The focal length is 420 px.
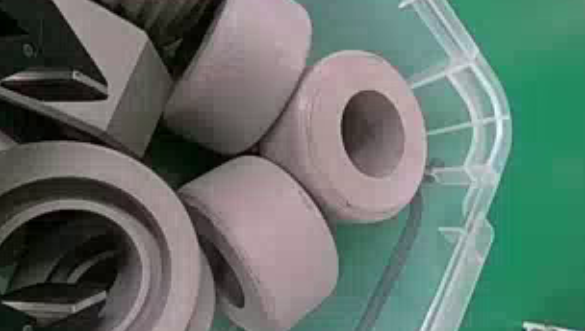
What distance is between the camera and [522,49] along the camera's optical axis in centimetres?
53.9

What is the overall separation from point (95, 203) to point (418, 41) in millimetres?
188

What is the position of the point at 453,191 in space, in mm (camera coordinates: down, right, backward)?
(15, 93, -243)

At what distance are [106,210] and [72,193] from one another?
1.4 cm

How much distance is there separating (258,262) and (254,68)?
0.307 feet

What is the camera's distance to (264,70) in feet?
0.683

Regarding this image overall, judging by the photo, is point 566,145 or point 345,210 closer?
point 345,210

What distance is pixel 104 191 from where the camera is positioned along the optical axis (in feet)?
0.524

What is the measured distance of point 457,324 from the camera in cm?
21.0

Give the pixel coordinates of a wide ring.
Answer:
(172, 247)

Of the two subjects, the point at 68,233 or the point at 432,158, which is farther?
the point at 432,158

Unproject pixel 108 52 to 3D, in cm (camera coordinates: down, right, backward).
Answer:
(-4.6, -7.6, -17.2)

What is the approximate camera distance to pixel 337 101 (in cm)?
22.1

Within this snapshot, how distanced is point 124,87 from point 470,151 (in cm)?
19.2

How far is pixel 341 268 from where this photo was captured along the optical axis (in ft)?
0.852

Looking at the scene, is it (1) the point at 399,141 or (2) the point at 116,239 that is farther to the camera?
(1) the point at 399,141

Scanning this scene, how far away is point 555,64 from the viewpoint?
0.578 m

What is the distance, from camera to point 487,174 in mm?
235
